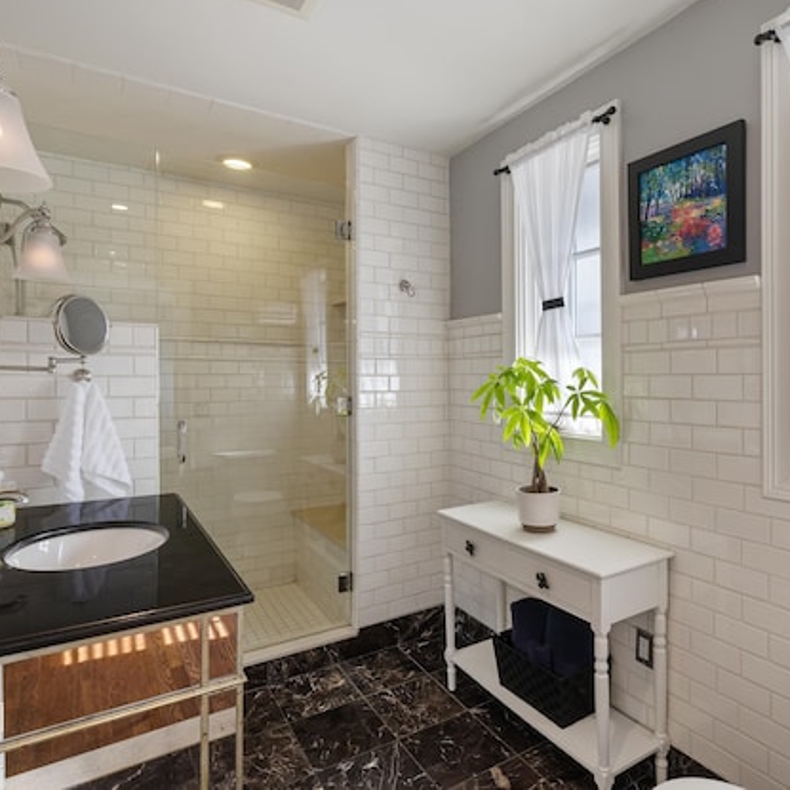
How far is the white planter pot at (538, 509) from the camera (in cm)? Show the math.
Opposite edges: (549, 487), (549, 532)
Physical size ≈ 17.0 cm
Size in the image = 532 - 487 = 45 px
Focal length ≈ 550 px
Depth = focal length · physical size / size in the image = 550 · 17.0 / 45 = 207.8 cm
